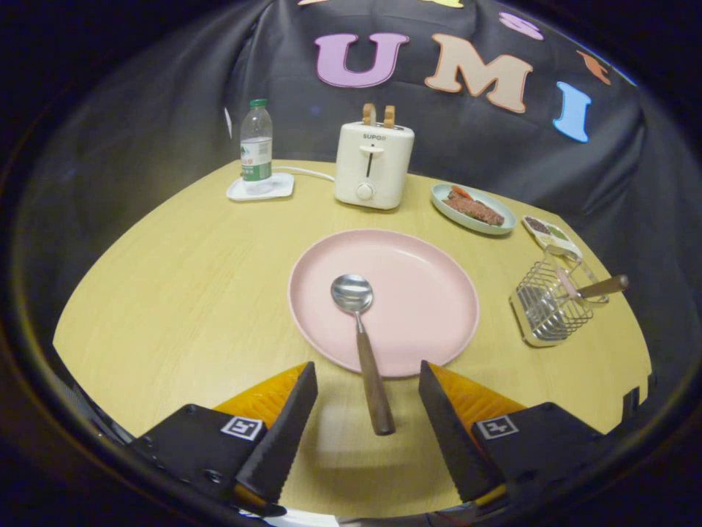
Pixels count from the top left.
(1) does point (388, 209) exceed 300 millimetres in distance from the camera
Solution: yes
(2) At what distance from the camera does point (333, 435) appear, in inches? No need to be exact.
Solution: about 6 inches
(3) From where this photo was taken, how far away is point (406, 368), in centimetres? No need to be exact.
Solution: about 19 centimetres
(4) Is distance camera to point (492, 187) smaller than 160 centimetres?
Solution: yes
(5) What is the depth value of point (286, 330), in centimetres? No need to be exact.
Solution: about 23 centimetres
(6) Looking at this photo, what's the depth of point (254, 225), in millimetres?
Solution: about 365 millimetres
